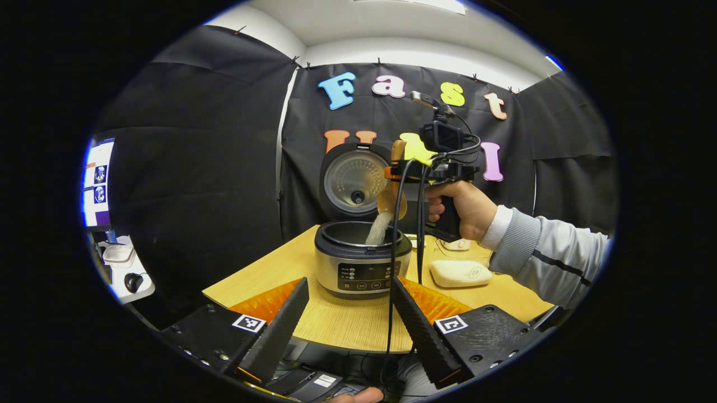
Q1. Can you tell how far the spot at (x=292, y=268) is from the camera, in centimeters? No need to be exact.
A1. 45

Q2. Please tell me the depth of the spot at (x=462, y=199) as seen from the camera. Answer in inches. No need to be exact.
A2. 9

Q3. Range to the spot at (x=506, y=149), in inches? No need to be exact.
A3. 32

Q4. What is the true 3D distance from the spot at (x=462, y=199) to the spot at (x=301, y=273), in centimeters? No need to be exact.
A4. 43

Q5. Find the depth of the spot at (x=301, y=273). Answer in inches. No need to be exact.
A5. 17

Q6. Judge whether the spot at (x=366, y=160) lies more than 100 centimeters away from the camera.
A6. No.

